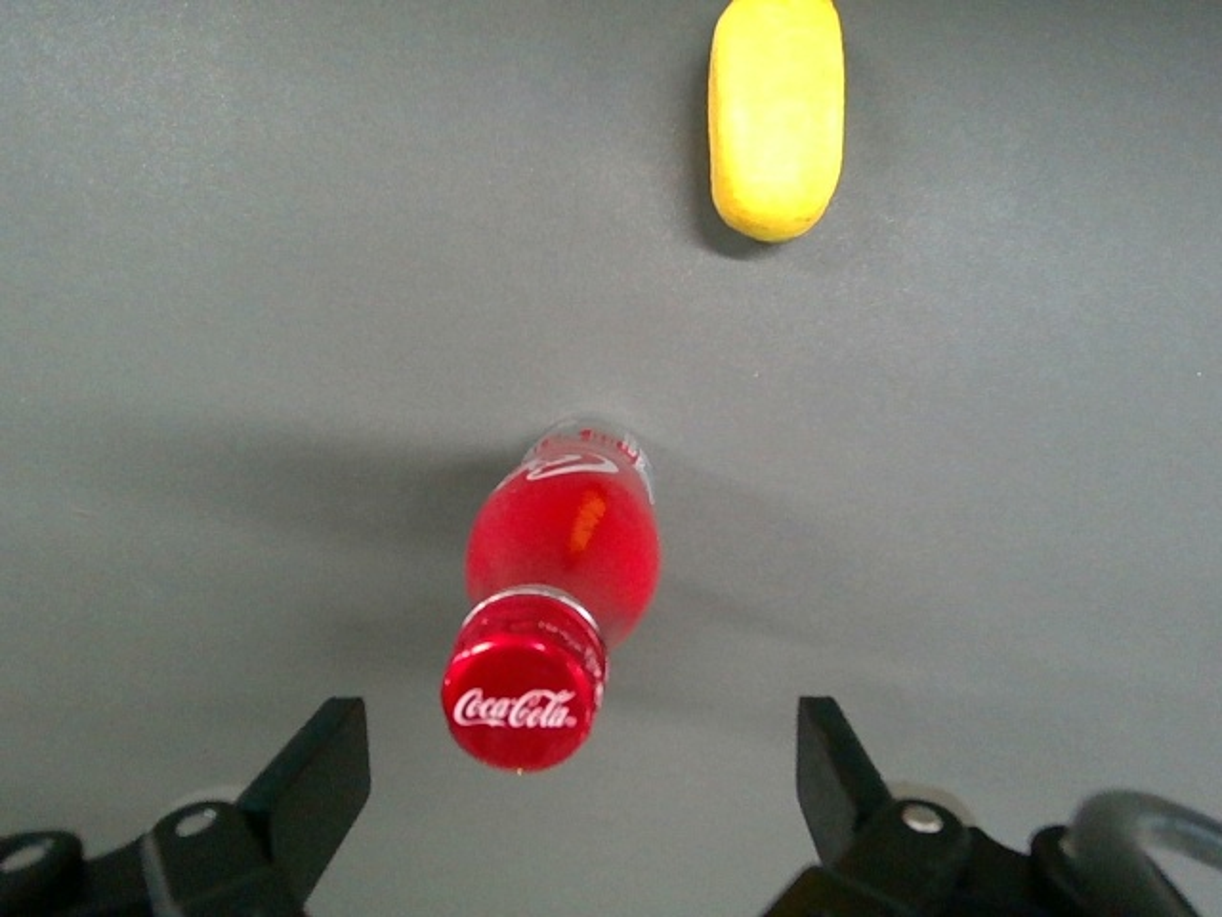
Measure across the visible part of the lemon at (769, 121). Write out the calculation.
Physical span ≈ 4.3 cm
Edges: (709, 121), (842, 121)
Apparent span = 842 - 709 = 133 px
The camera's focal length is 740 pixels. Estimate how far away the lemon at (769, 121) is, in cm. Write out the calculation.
Distance = focal length × physical span / apparent span = 740 × 4.3 / 133 = 23.9 cm
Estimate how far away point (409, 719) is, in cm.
31.9
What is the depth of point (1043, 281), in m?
0.287
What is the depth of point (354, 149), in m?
0.277
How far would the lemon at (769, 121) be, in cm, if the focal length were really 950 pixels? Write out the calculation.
Distance = focal length × physical span / apparent span = 950 × 4.3 / 133 = 30.7 cm
